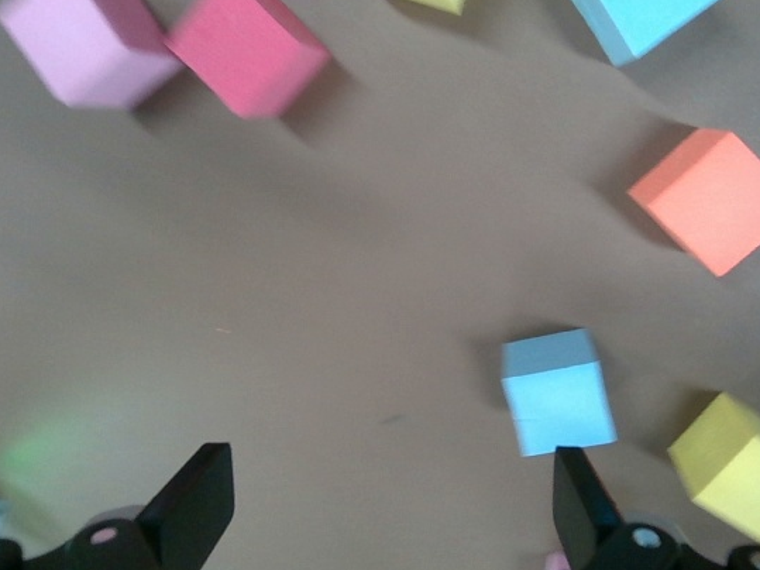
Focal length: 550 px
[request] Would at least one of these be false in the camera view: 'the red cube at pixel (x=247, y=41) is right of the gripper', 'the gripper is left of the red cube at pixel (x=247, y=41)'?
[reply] Yes
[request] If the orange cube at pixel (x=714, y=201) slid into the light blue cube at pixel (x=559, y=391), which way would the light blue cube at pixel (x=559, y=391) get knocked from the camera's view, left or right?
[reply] Left
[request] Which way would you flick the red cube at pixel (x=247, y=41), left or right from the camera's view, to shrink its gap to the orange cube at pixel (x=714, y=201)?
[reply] Right
